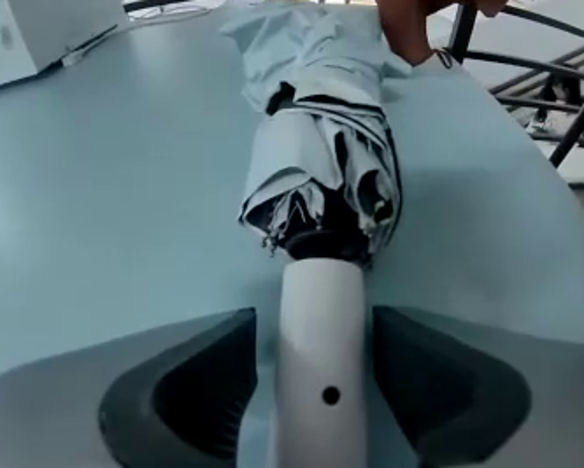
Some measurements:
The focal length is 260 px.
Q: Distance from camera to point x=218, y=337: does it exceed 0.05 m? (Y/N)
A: Y
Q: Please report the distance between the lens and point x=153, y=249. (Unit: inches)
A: ~5.6 in
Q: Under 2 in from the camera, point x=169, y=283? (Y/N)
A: N
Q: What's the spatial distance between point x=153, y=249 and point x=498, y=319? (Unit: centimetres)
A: ~18.4 cm
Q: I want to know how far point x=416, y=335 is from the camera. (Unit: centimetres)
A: ~7.4 cm
